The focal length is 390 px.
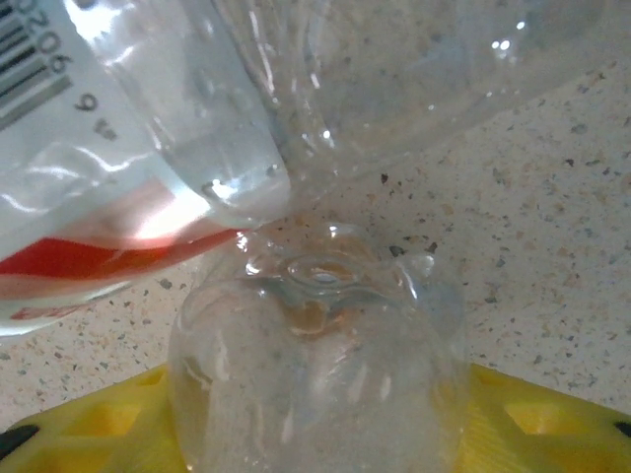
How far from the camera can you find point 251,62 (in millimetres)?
93

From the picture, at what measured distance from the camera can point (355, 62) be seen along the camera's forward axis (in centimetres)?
9.4

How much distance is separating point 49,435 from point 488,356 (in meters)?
0.112

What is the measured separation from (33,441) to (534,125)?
0.120 meters

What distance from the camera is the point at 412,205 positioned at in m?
0.104

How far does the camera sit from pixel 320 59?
0.094 metres

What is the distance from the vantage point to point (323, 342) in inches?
2.86

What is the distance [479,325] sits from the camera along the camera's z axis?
11.5cm

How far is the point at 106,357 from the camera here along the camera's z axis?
13.0 centimetres

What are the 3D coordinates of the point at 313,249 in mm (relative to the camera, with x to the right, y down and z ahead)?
(-1, 3, 109)

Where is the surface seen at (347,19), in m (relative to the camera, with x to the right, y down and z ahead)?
(0.007, -0.052, 0.091)

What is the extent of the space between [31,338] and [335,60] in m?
0.133

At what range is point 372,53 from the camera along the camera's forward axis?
93 mm

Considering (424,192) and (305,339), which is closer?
(305,339)

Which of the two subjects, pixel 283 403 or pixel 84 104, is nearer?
pixel 84 104

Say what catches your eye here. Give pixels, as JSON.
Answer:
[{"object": "clear red-labelled bottle", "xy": [108, 148]}]

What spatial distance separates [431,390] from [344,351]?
2.0cm

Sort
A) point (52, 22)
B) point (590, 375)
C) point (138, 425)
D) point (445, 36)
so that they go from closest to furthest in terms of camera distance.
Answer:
1. point (52, 22)
2. point (138, 425)
3. point (445, 36)
4. point (590, 375)
